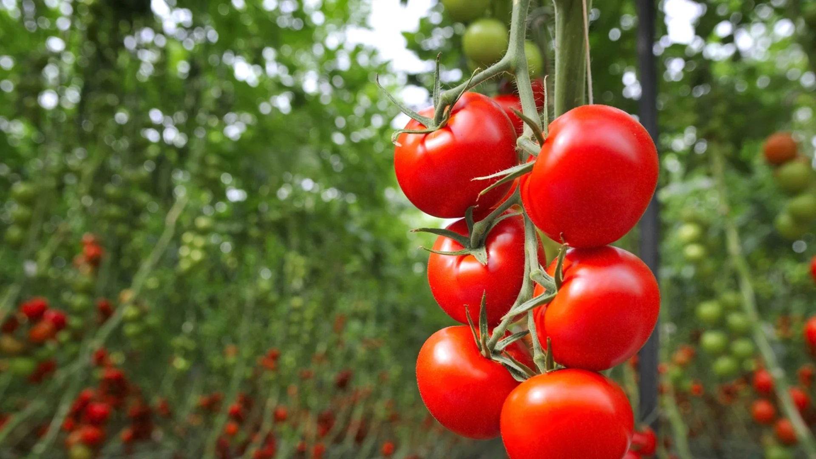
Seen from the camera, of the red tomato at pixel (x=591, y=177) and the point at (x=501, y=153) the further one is the point at (x=501, y=153).
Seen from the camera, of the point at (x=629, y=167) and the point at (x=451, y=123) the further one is the point at (x=451, y=123).
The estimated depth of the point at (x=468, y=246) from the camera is 13 inches.
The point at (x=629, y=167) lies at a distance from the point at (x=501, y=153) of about 3 inches.
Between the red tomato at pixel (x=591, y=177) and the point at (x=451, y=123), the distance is 3 inches.
